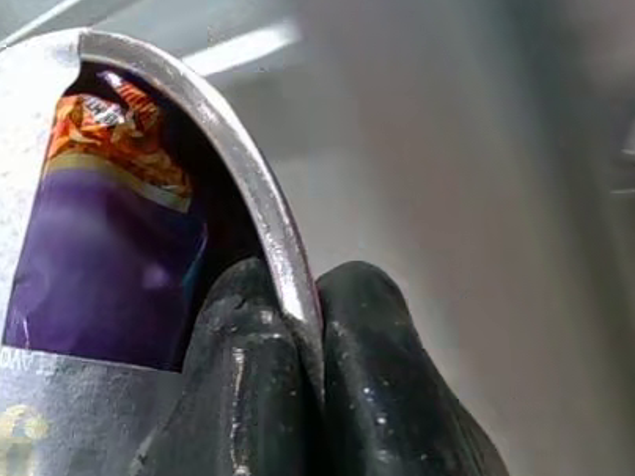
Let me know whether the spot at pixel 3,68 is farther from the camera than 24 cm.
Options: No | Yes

No

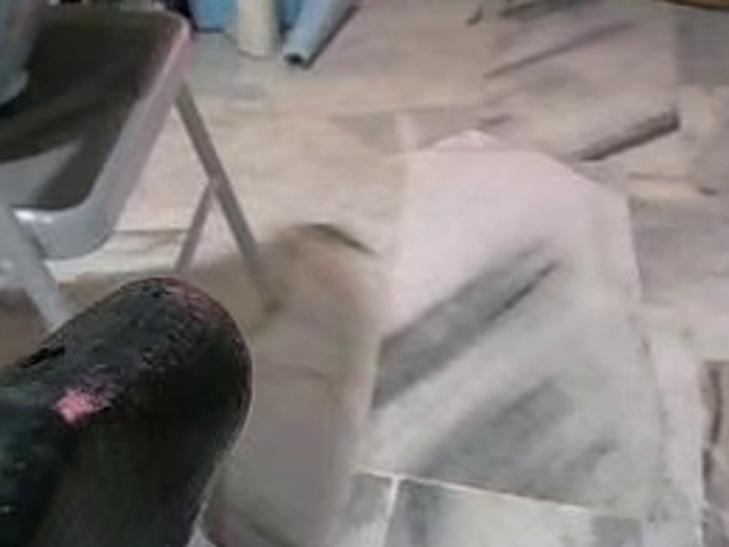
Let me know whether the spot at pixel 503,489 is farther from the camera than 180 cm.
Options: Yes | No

No

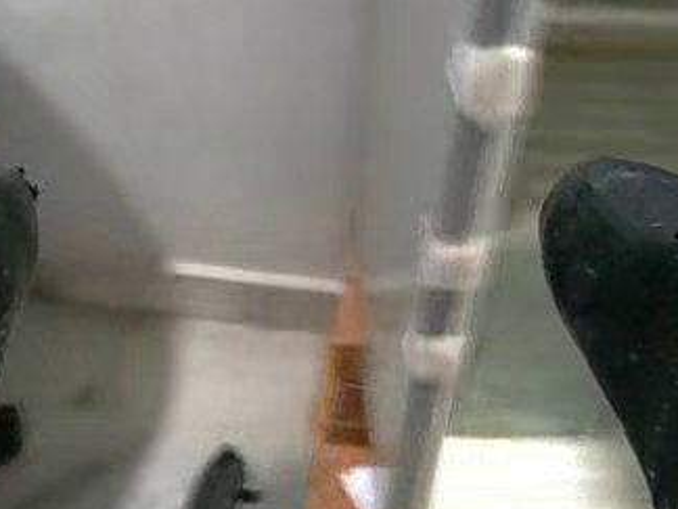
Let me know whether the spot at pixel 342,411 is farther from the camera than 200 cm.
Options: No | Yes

No

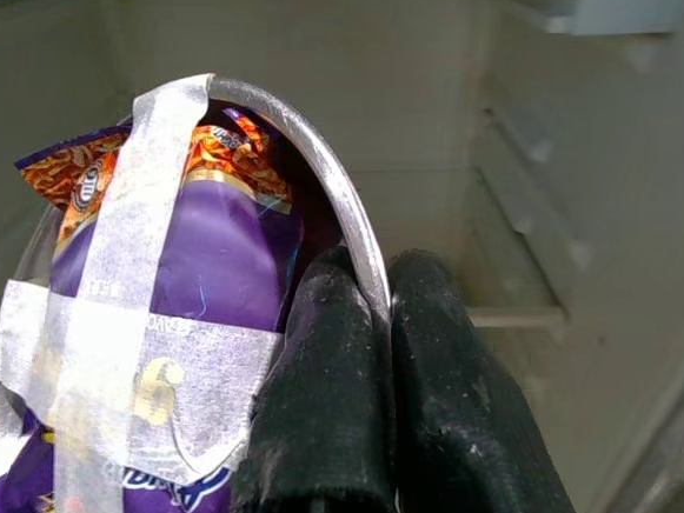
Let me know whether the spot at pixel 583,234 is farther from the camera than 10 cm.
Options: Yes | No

Yes

